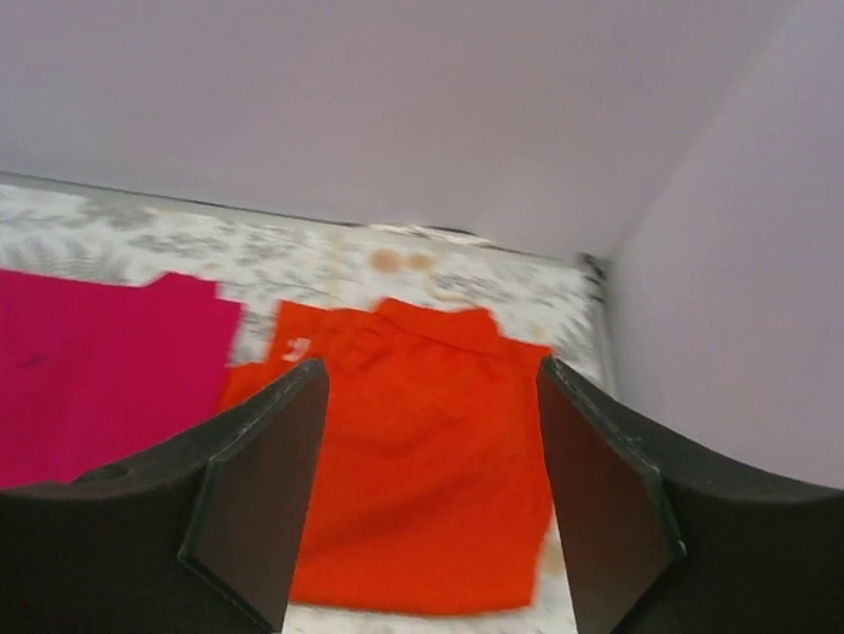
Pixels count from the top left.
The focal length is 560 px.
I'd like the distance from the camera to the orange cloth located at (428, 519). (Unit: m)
0.467 m, roughly.

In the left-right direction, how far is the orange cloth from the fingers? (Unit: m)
I'd say 0.006 m to the left.

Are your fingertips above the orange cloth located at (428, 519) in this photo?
Yes.

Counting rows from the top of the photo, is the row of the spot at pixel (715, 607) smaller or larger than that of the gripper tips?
The row number is larger for the spot at pixel (715, 607).

